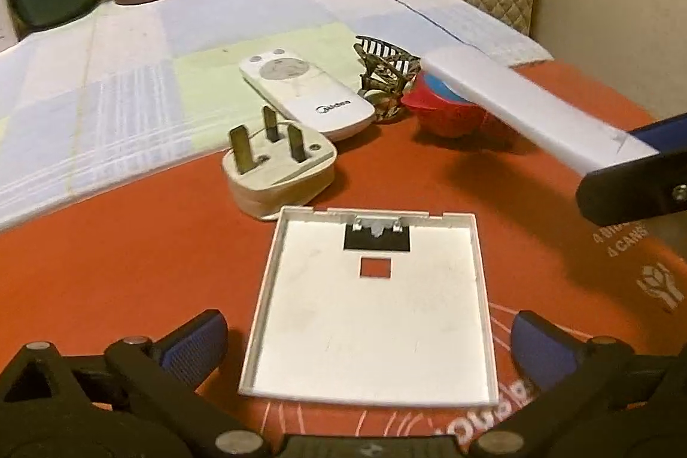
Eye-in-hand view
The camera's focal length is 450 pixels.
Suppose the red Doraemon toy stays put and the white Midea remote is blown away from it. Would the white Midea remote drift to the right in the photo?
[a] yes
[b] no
b

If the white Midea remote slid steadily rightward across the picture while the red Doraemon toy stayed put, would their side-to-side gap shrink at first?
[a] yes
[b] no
a

